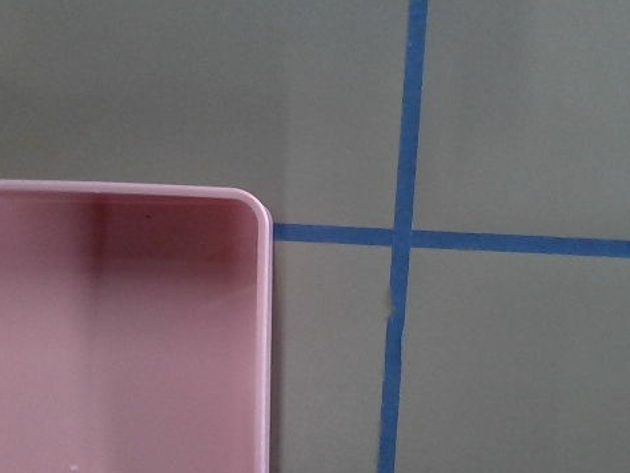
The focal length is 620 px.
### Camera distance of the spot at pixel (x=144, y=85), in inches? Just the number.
13.3

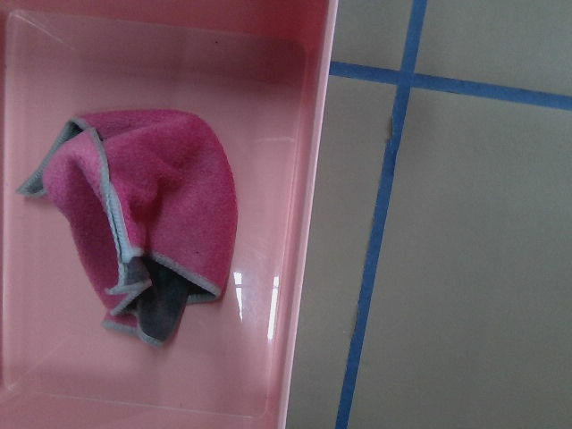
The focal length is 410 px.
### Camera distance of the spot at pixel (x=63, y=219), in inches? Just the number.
12.7

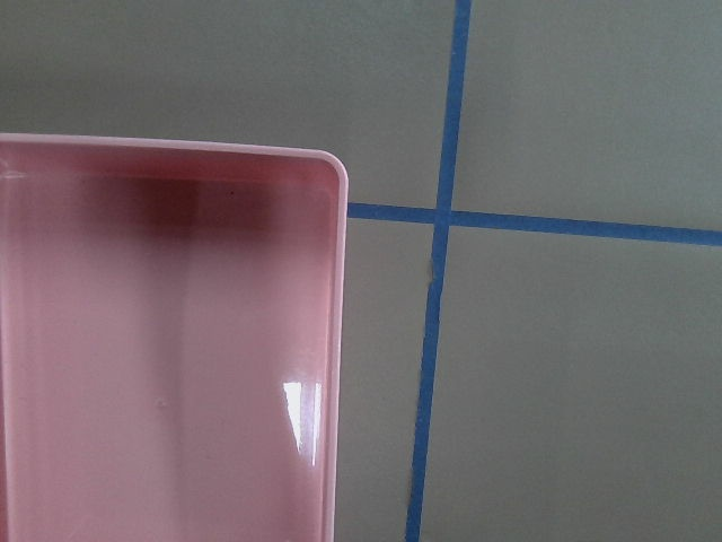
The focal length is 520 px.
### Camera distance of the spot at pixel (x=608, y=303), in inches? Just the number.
14.4

